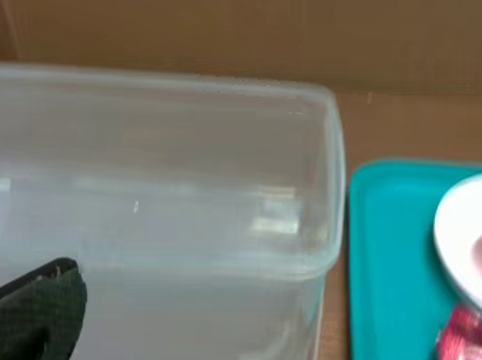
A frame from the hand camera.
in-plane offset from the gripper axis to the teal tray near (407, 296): right: 6.8 cm, then down: 17.5 cm
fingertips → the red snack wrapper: 21.5 cm
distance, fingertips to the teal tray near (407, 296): 24.7 cm
